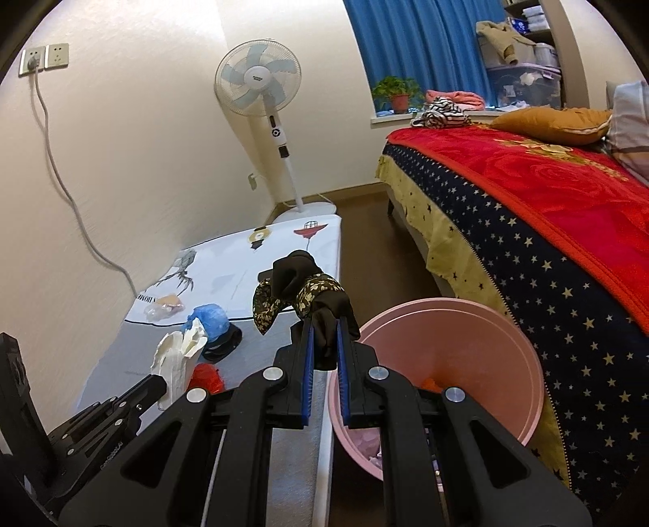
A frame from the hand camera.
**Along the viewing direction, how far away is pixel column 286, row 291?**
14 cm.

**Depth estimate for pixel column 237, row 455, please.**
4 cm.

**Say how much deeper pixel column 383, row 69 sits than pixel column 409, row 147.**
91 cm.

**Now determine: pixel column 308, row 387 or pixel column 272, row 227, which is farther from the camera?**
Pixel column 272, row 227.

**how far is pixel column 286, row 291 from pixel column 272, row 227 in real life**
50 cm.

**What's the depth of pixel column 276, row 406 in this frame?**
6 cm.

